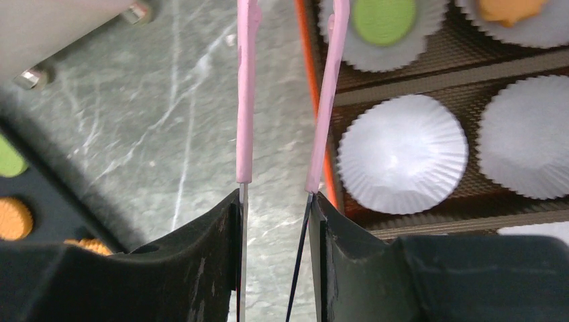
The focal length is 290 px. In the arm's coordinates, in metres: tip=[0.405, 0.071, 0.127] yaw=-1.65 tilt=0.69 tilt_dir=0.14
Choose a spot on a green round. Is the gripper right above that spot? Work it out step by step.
Green round: pixel (382, 17)
Going straight down, the gripper lands at: (306, 155)
Gap right in the image ≈ 0.057 m
Gap up in the image ≈ 0.107 m
Image right, in the arm's axes = (cos(yaw), sin(yaw)) = (cos(-1.65), sin(-1.65)) = (-0.079, -0.997)
Image up, in the arm's axes = (-sin(yaw), cos(yaw)) = (0.997, -0.079)
Move = gap right × image right + gap up × image up = 0.057 × (-0.079, -0.997) + 0.107 × (0.997, -0.079) = (0.102, -0.065) m
Target = tip + move = (0.405, 0.071) + (0.102, -0.065) = (0.507, 0.006) m
Distance to move = √(0.102² + (-0.065)²) = 0.121 m
Lined up (within 0.02 m)? 0.121 ≥ 0.02, so no
